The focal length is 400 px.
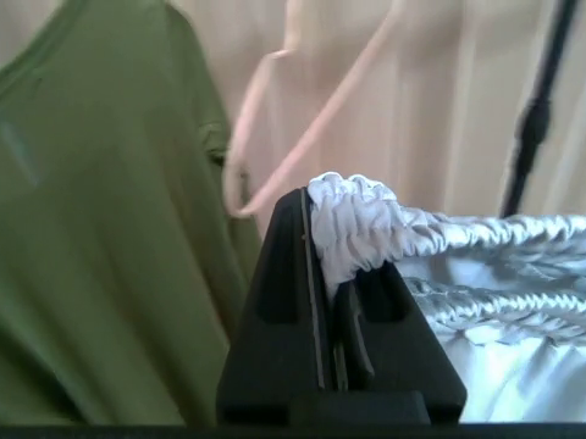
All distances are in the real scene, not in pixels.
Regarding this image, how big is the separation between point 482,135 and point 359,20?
36.3cm

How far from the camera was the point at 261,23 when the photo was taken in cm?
60.6

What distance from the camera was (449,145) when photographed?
2.650 feet

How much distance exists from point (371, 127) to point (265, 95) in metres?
0.21

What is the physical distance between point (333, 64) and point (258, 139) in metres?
0.18

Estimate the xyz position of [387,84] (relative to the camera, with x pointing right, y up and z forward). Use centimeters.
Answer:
(16.6, 23.9, 70.6)

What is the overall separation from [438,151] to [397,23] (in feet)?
0.89

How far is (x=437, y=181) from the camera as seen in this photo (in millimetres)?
850

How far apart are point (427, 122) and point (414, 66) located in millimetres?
116

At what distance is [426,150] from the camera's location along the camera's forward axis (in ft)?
2.63

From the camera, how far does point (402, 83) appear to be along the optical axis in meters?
0.71

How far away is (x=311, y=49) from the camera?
64.2 cm

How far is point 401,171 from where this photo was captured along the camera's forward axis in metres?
0.81

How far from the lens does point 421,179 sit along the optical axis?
83.7 centimetres

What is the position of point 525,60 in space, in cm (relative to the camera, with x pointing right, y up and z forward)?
(43.1, 29.6, 74.0)

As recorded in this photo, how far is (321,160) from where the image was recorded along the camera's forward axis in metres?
0.75

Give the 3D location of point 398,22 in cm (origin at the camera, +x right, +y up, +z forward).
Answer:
(17.2, 32.3, 65.1)

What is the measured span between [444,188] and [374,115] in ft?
0.84
